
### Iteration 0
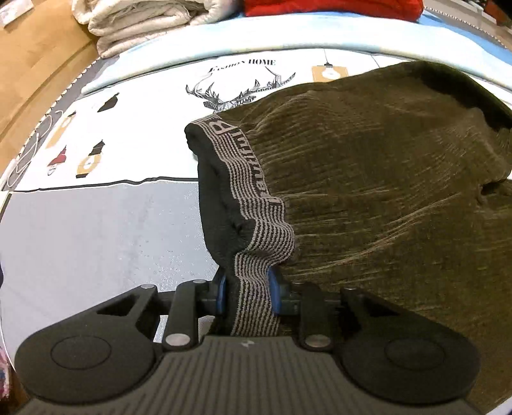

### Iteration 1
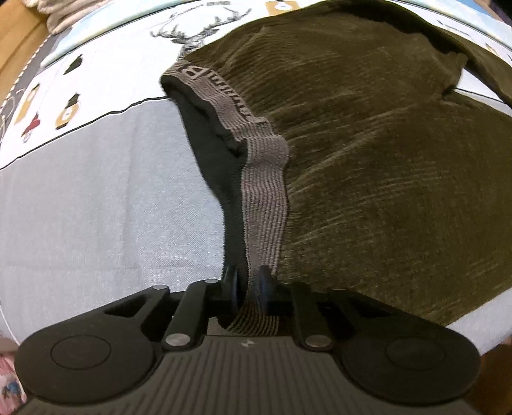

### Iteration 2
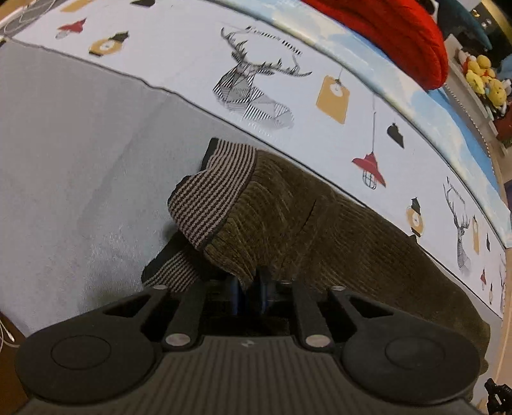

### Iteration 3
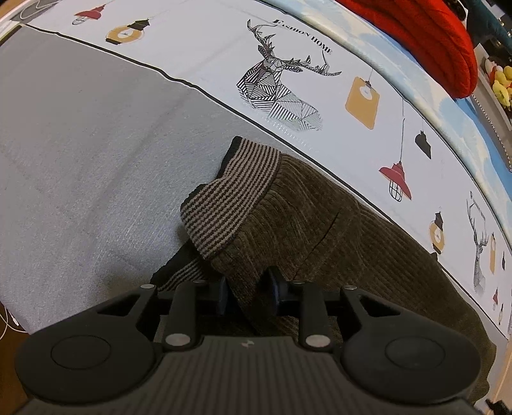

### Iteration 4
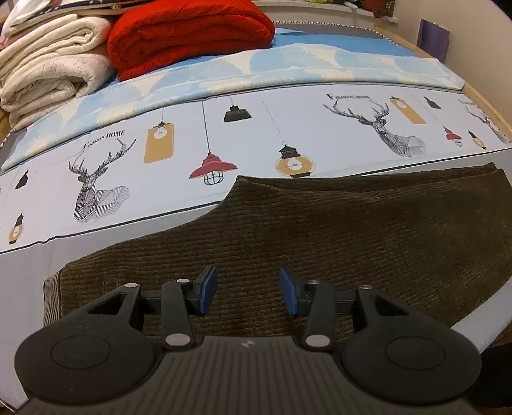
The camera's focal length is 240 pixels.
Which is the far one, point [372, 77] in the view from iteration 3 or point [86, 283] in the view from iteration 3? point [372, 77] in the view from iteration 3
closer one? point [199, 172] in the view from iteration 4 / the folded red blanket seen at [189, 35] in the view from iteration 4 point [199, 172] in the view from iteration 4
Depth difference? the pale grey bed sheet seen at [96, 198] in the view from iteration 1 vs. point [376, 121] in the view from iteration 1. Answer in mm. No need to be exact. 70 mm
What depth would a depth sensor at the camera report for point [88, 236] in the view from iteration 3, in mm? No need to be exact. 180 mm
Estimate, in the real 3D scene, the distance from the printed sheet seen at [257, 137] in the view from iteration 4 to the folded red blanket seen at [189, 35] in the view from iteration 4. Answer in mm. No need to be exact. 498 mm
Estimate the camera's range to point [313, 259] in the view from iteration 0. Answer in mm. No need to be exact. 145 mm
